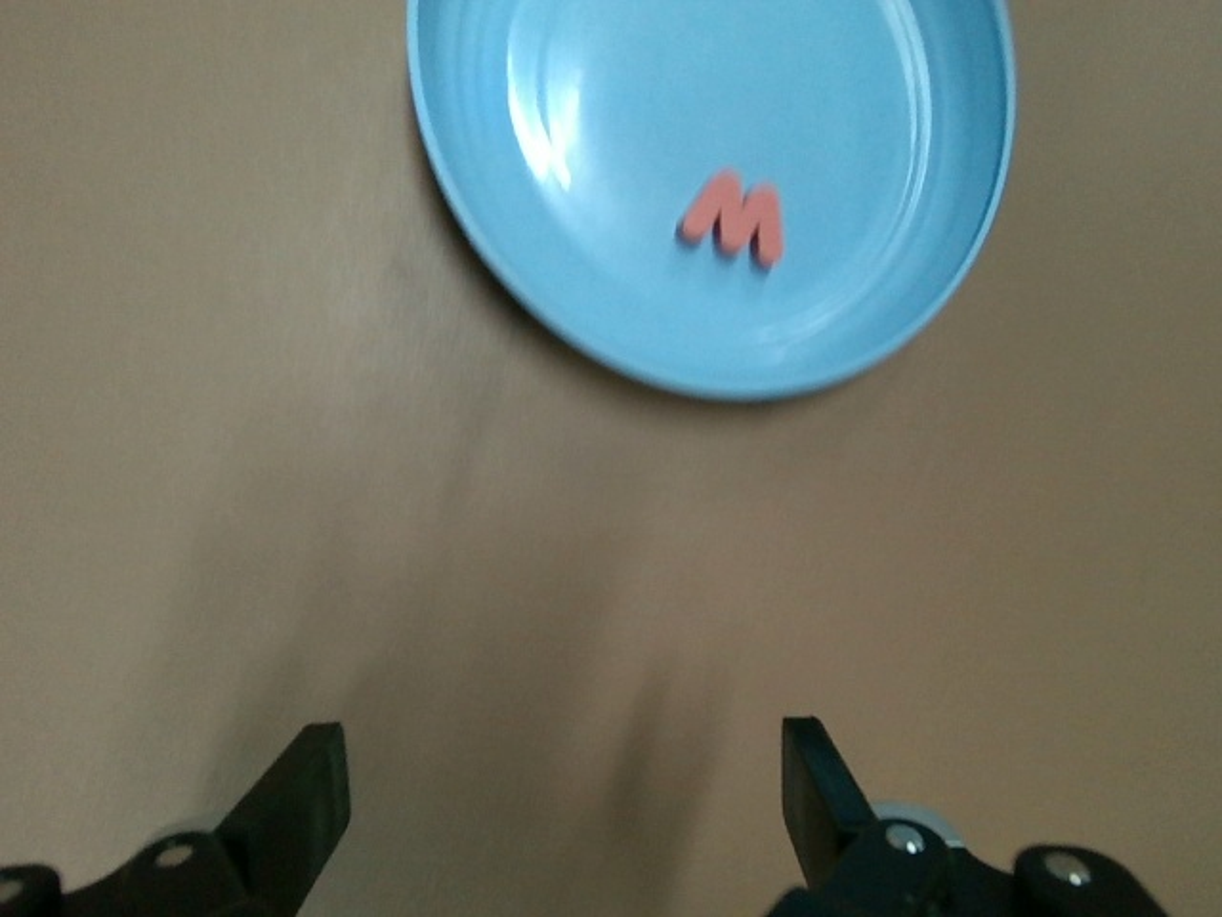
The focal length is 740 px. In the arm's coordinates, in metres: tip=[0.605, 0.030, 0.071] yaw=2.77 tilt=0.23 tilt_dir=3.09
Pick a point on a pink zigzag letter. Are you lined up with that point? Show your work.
Pink zigzag letter: pixel (749, 218)
Spot straight below the gripper: (527, 634)
Error right in the image: about 0.074 m
Error up in the image: about 0.134 m
Image right, in the arm's axes = (cos(yaw), sin(yaw)) = (cos(2.77), sin(2.77)) = (-0.932, 0.363)
Image up, in the arm's axes = (-sin(yaw), cos(yaw)) = (-0.363, -0.932)
Move = error right * image right + error up * image up = 0.074 * (-0.932, 0.363) + 0.134 * (-0.363, -0.932) = (-0.118, -0.098) m
Goal = tip + move = (0.605, 0.030) + (-0.118, -0.098) = (0.487, -0.068) m
Distance to move = sqrt((-0.118)^2 + (-0.098)^2) = 0.153 m
Lined up (within 0.02 m)? 0.153 >= 0.02, so no
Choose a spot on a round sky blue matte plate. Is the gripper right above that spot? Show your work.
Round sky blue matte plate: pixel (579, 119)
Spot straight below the gripper: (527, 634)
Error right in the image: about 0.020 m
Error up in the image: about 0.166 m
Image right, in the arm's axes = (cos(yaw), sin(yaw)) = (cos(2.77), sin(2.77)) = (-0.932, 0.363)
Image up, in the arm's axes = (-sin(yaw), cos(yaw)) = (-0.363, -0.932)
Move = error right * image right + error up * image up = 0.020 * (-0.932, 0.363) + 0.166 * (-0.363, -0.932) = (-0.079, -0.147) m
Goal = tip + move = (0.605, 0.030) + (-0.079, -0.147) = (0.526, -0.117) m
Distance to move = sqrt((-0.079)^2 + (-0.147)^2) = 0.167 m
Lined up (within 0.02 m)? 0.167 >= 0.02, so no
